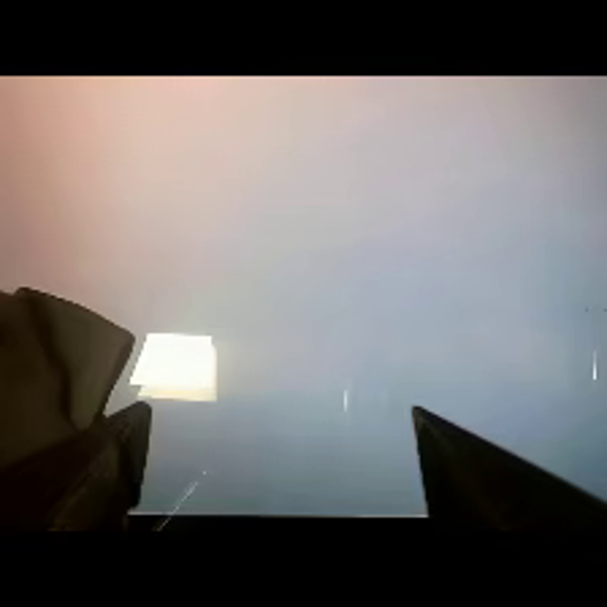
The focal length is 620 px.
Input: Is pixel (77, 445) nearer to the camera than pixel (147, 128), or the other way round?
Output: Pixel (77, 445)
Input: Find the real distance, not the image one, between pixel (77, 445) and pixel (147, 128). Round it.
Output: 0.38 m
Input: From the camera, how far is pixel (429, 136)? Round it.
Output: 0.44 m
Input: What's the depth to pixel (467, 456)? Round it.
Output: 0.13 m
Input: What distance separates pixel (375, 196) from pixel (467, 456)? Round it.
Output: 0.34 m
